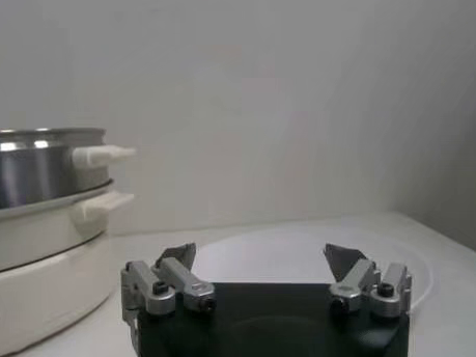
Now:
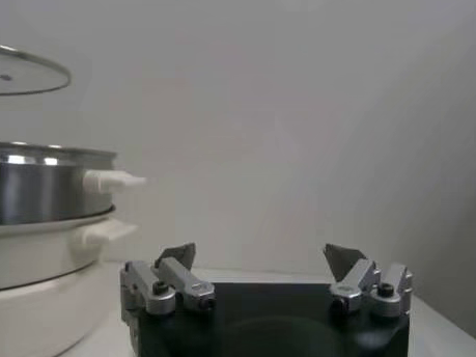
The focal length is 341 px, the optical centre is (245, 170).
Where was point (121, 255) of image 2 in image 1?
[136, 229]
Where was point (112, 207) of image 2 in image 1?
[110, 180]
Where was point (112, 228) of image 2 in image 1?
[111, 200]
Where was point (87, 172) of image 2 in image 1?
[75, 150]
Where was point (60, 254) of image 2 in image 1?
[65, 229]
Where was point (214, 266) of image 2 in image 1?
[224, 225]
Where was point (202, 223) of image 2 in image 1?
[206, 187]
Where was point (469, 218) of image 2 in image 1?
[469, 140]
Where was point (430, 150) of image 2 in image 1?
[422, 78]
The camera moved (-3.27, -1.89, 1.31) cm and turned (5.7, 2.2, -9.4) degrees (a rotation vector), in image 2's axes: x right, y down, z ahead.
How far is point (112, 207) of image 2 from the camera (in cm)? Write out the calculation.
Same point in image 1: (110, 180)
Lens distortion: small
Corrected for the turn = (110, 180) rotated by (-5.7, -2.2, 9.4) degrees = (91, 191)
Shift in x = 91 - 112 = -21 px
Pixels from centre = 91 - 245 = -154 px
Depth = (focal length · move right - pixels from centre · move ahead) / shift = (341 · (-3.27) - (-154) · 1.31) / (-21) = (-1115.07 - (-201.74)) / (-21) = -913.33 / (-21) = 43.5 cm
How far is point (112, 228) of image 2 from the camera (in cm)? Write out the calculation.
Same point in image 1: (111, 200)
Lens distortion: small
Corrected for the turn = (111, 200) rotated by (-5.7, -2.2, 9.4) degrees = (88, 211)
Shift in x = 88 - 112 = -24 px
Pixels from centre = 88 - 245 = -157 px
Depth = (focal length · move right - pixels from centre · move ahead) / shift = (341 · (-3.27) - (-157) · 1.31) / (-24) = (-1115.07 - (-205.67)) / (-24) = -909.4 / (-24) = 37.9 cm
